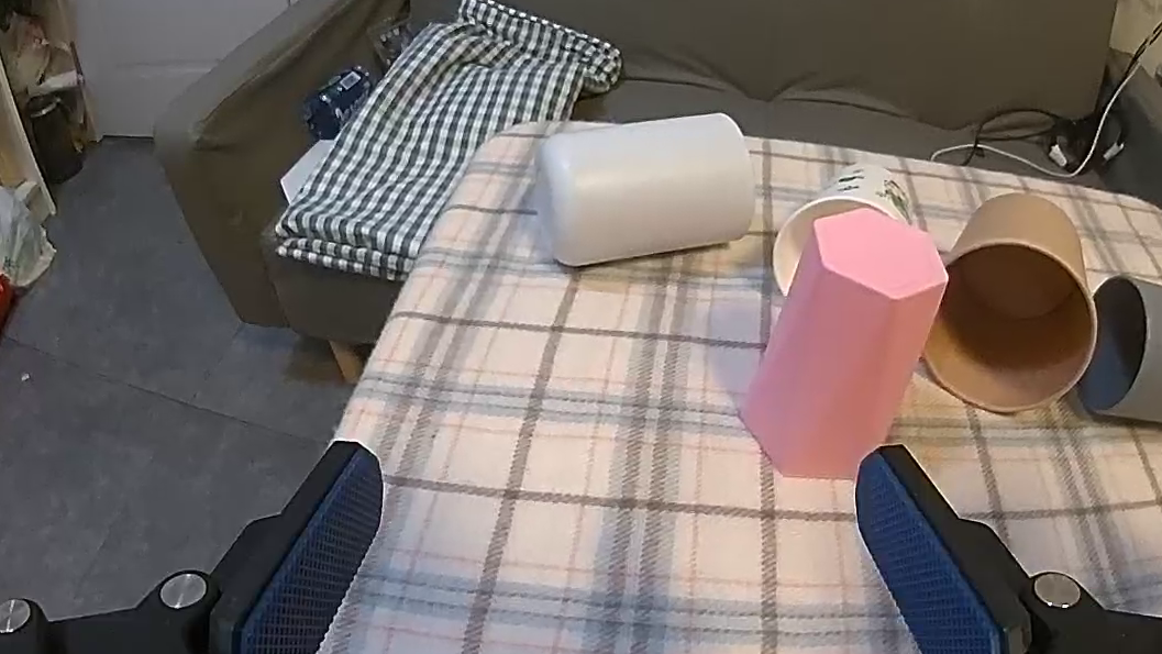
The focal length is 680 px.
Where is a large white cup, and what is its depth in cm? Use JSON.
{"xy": [648, 187], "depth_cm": 32.0}
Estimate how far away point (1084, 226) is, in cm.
40.9
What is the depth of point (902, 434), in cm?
27.3
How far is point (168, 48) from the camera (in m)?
1.28
